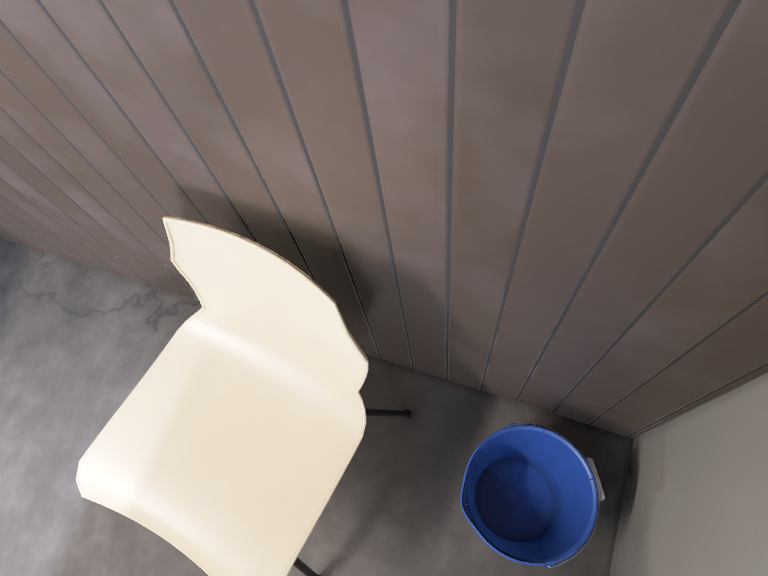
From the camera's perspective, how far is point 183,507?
1040 mm

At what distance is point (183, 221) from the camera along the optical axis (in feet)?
2.881

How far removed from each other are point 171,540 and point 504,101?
0.973m

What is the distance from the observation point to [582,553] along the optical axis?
134.1 cm

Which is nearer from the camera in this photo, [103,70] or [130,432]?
[103,70]

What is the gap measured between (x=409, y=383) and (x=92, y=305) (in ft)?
3.416

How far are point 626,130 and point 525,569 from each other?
1.182m

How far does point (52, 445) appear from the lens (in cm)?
158.3

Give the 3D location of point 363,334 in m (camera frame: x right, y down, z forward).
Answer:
(-0.053, 0.120, 1.419)

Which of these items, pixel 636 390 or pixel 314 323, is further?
pixel 636 390

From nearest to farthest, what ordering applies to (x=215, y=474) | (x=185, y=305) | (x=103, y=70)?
(x=103, y=70)
(x=215, y=474)
(x=185, y=305)

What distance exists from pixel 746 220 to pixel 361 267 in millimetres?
615

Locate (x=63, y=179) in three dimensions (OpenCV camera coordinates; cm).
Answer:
(-66.3, -22.4, 114.1)

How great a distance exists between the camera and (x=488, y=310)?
99.3 cm

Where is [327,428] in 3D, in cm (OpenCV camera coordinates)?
(-10.9, 27.1, 106.4)

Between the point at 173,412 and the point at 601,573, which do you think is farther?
the point at 601,573

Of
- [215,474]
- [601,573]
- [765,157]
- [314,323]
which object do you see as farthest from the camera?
[601,573]

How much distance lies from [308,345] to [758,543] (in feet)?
2.500

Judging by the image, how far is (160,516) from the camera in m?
1.039

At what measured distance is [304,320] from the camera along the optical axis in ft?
3.232

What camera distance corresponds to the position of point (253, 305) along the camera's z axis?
1071 millimetres

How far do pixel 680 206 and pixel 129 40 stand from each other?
636 mm

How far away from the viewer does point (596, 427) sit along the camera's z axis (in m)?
1.455
